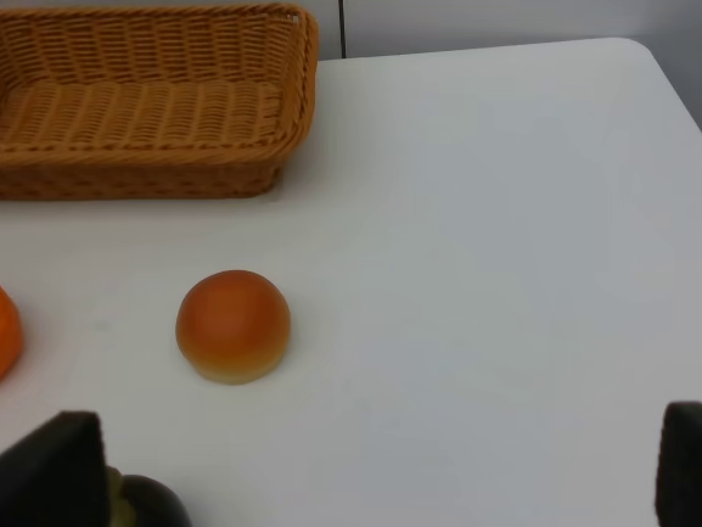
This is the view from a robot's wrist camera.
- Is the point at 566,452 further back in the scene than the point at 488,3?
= no
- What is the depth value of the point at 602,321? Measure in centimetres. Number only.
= 47.1
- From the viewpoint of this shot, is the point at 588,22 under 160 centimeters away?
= yes
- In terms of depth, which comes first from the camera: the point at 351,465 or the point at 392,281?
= point at 351,465
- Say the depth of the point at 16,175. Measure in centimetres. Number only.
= 51.8
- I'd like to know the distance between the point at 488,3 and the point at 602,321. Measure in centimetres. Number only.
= 34.7
